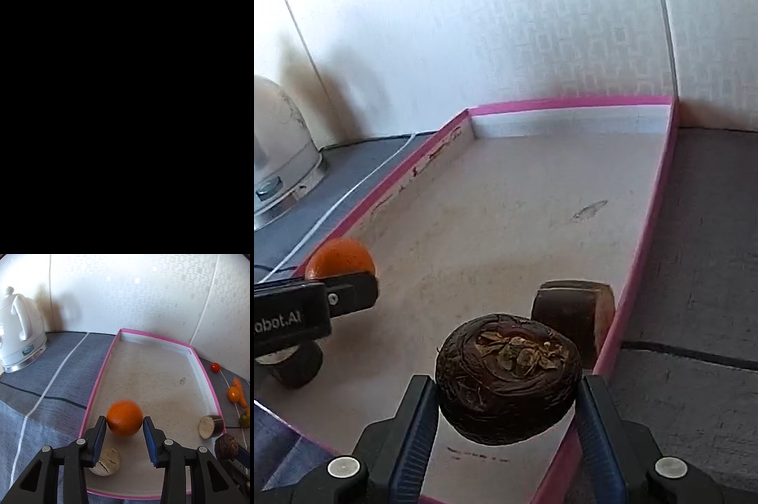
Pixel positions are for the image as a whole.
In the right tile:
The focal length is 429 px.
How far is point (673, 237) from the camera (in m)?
0.21
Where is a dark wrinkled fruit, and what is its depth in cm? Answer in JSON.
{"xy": [508, 378], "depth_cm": 11.2}
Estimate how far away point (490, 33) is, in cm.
31.8
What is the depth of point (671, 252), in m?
0.21
